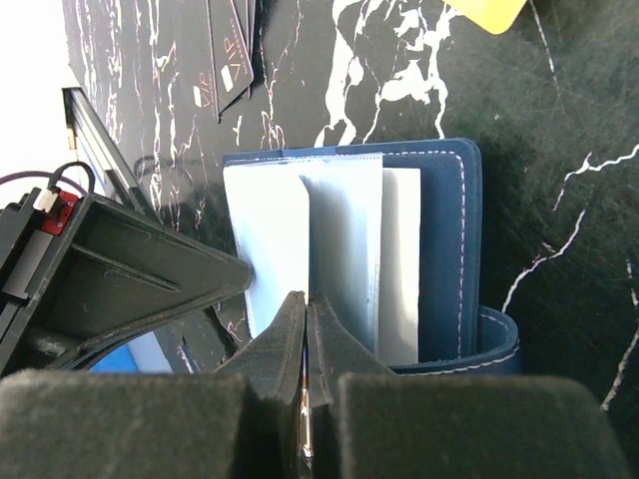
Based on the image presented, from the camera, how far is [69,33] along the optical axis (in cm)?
54.8

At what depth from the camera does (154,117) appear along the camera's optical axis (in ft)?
1.072

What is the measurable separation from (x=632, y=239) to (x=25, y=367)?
0.205m

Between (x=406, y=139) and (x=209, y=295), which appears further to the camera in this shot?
(x=209, y=295)

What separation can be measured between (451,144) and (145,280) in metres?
0.144

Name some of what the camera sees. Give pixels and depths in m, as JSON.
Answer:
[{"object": "navy card holder", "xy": [448, 249], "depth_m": 0.117}]

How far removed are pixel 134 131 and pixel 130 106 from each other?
22 millimetres

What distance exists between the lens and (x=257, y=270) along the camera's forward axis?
0.648ft

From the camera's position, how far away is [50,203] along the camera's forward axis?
0.175m

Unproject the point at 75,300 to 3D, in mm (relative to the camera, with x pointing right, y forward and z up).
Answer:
(-104, 181, -26)

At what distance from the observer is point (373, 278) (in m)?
0.125

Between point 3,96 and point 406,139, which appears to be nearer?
point 406,139

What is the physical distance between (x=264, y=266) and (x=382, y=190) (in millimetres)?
85

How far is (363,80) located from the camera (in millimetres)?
143

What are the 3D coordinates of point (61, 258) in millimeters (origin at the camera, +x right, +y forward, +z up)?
(-104, 172, -8)

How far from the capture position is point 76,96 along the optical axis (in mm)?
611

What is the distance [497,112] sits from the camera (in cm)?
10.8

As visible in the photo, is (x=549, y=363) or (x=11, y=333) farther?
(x=11, y=333)
